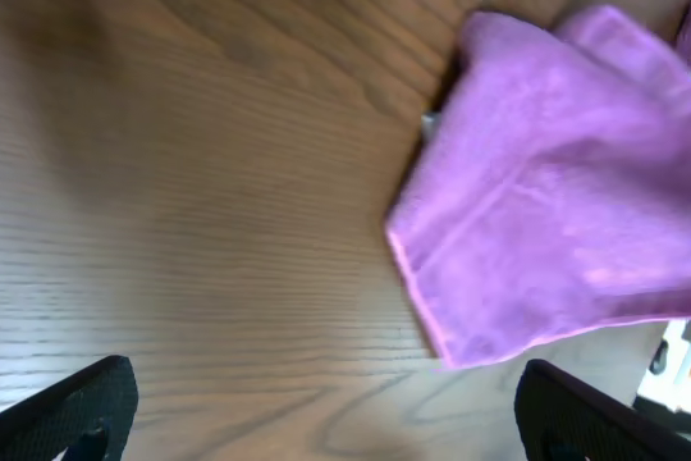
What's the forward offset of the lilac cloth near (558, 218) from the fingertips along the tool axis? No need to be exact.
about 21 cm
In order to align with the lilac cloth near (558, 218), should the arm translate left or right?
right
